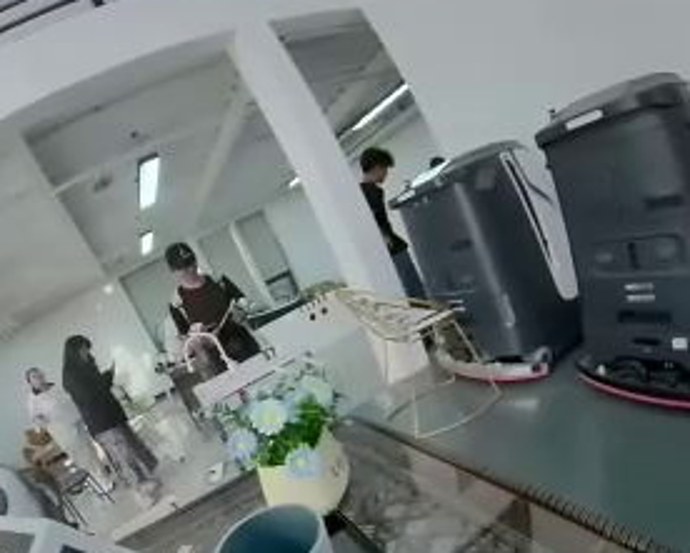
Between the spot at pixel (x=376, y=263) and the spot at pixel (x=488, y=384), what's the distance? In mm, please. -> Around 916 mm.
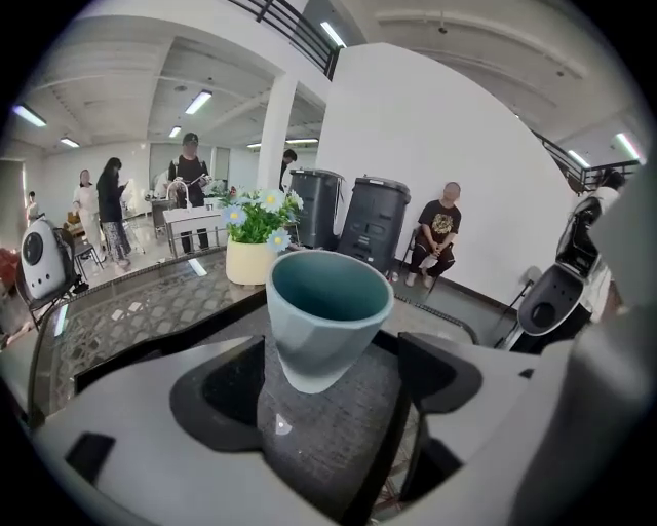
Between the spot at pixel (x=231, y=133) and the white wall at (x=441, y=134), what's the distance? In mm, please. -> Around 5658 mm.
